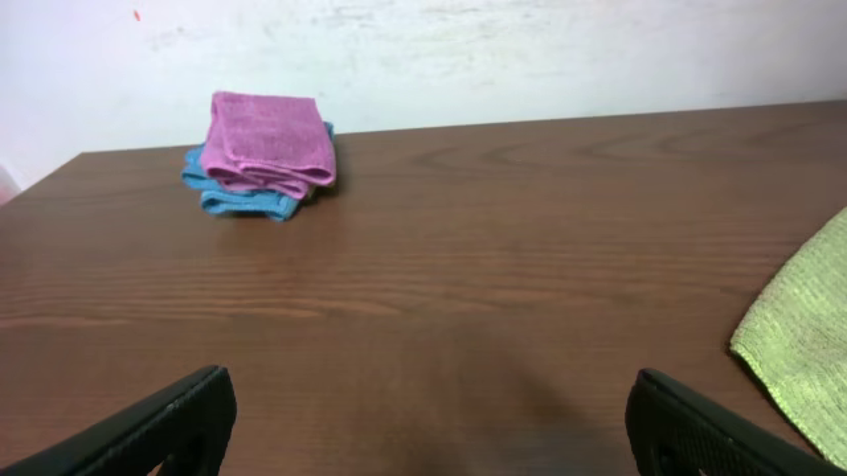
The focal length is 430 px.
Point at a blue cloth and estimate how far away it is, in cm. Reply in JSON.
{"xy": [269, 202], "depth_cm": 44.1}
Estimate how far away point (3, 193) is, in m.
0.712
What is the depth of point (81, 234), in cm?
46.5
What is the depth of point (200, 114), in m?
0.644
